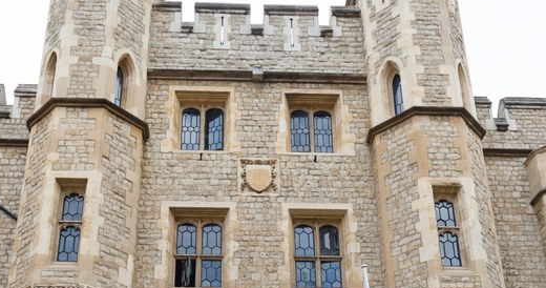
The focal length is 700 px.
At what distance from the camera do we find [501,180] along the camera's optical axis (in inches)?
620

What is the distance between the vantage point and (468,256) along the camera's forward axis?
13031 mm

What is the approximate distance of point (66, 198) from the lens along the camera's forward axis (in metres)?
13.5

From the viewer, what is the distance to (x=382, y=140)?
1489 centimetres

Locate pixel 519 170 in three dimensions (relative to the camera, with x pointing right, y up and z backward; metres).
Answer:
(5.65, -0.63, -15.94)

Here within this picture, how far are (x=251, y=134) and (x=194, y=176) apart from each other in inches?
64.3

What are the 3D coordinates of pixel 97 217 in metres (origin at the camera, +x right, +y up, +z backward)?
(-3.26, -1.37, -12.87)

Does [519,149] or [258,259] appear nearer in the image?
[258,259]

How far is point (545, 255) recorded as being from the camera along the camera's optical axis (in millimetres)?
14649

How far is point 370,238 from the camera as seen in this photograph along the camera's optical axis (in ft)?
46.2

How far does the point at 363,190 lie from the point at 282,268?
8.33 ft

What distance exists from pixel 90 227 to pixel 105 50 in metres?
4.19

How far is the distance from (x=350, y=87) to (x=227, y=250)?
498 cm

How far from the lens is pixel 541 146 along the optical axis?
15.8 meters

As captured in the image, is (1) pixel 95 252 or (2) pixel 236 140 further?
(2) pixel 236 140

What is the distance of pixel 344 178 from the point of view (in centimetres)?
1485

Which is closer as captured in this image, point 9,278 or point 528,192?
point 9,278

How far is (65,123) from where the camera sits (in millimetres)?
13988

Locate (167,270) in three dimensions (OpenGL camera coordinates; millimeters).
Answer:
(-2070, -2493, -13501)

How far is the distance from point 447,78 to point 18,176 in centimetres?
954

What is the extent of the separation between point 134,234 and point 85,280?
1.62m
